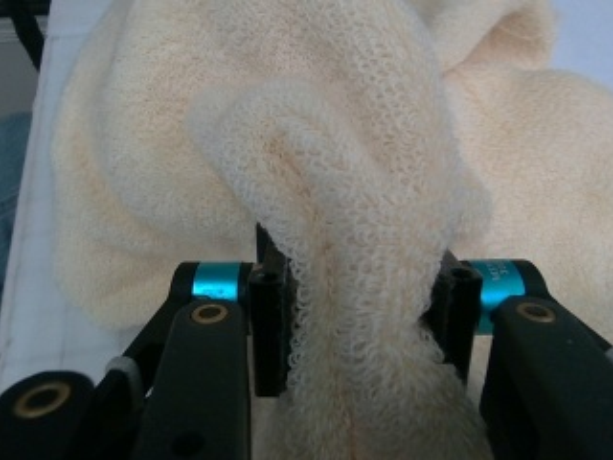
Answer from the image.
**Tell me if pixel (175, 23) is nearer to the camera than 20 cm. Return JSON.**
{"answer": true}

